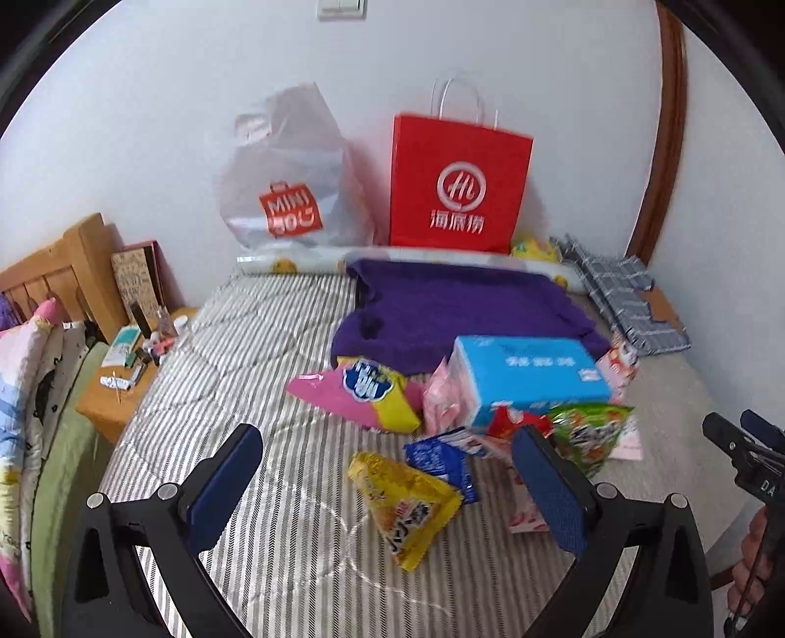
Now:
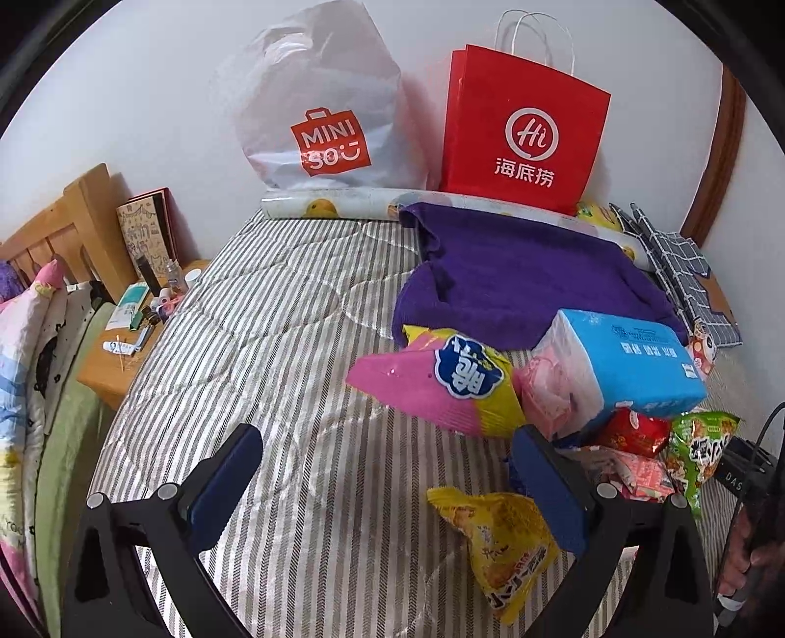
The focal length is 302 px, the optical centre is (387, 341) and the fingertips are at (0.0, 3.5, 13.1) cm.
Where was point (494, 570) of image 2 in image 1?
[380, 515]
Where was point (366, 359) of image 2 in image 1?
[301, 378]
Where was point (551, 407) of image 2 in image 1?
[439, 408]
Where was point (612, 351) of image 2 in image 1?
[496, 365]
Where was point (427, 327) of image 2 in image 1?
[350, 357]
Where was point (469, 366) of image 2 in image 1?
[366, 379]
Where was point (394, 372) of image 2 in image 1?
[318, 386]
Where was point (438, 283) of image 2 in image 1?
[366, 324]
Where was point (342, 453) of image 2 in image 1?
[290, 445]
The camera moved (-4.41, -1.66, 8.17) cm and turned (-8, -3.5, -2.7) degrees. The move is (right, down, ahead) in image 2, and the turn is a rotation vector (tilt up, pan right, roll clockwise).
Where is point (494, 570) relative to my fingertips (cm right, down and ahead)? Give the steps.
Same point in image 1: (380, 515)
Lens distortion: too large to triangulate
Estimated depth ≈ 9.6 cm
Right of the camera ≈ 4.6 cm
Down from the camera ≈ 9.9 cm
Offset = (right, down, depth) - fingertips = (4.6, 9.9, 9.6) - (0.0, 3.5, 13.1) = (4.6, 6.4, -3.5) cm
Is that point where the fingertips would close? no
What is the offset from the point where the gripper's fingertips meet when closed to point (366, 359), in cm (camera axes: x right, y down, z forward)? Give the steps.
Same point in image 1: (301, 378)
Lens distortion: too large to triangulate
Estimated depth ≈ 15.2 cm
Right of the camera = (x - centre x) * depth / focal length = (366 - 387) * 15.2 / 302 = -1.1 cm
Down from the camera = (y - centre y) * depth / focal length = (359 - 341) * 15.2 / 302 = 0.9 cm
Offset = (right, down, depth) - fingertips = (-1.1, 0.9, 15.2) - (0.0, 3.5, 13.1) = (-1.1, -2.6, 2.1) cm
Is that point where the fingertips would close? no
